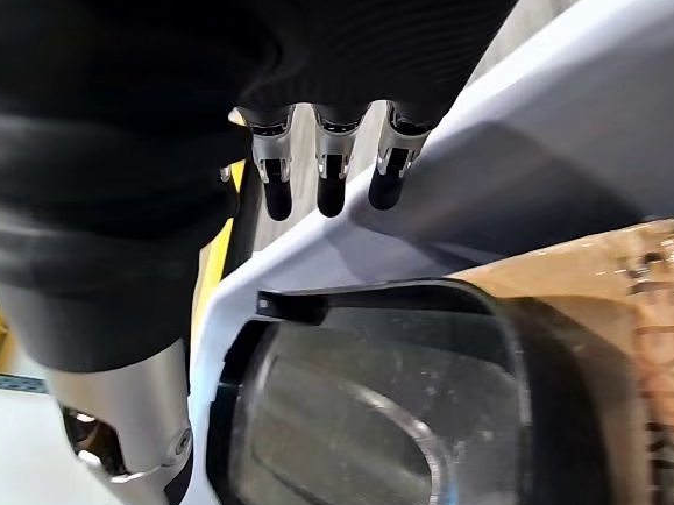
depth reading for pixel [18, 327]: 5.7 centimeters
depth reading for pixel [588, 176]: 14.6 centimeters
depth reading for pixel [161, 402]: 7.5 centimeters
depth reading for pixel [232, 127]: 6.0 centimeters
depth reading for pixel [614, 122]: 12.6 centimeters
depth reading for pixel [615, 186]: 14.8 centimeters
